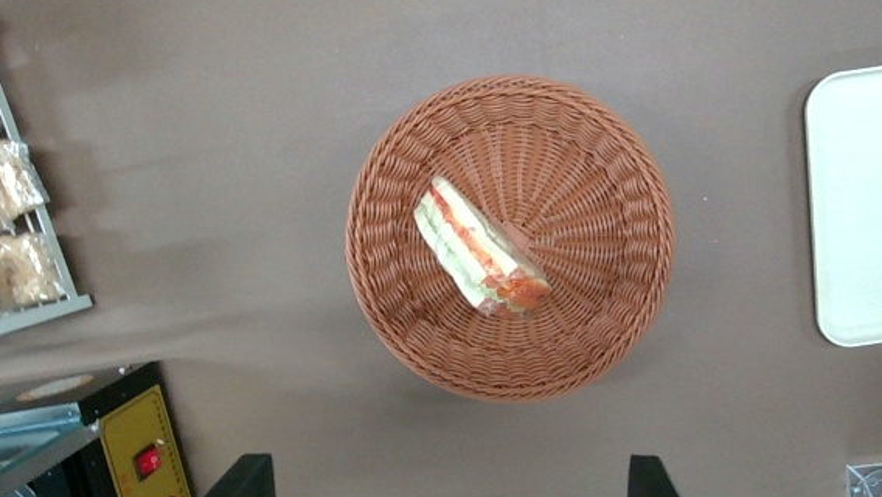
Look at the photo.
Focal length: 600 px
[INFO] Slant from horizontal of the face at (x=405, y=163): 52°
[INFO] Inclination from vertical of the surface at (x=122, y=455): 2°
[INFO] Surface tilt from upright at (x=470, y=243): 41°
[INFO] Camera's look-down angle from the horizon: 80°
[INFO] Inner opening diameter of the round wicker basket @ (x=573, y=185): 27.2 centimetres
